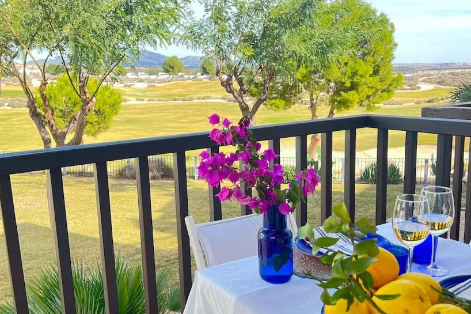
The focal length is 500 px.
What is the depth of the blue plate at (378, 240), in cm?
116.6
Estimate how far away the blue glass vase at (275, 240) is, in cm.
104.8
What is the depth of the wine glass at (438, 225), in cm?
107.7
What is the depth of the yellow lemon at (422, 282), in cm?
70.6
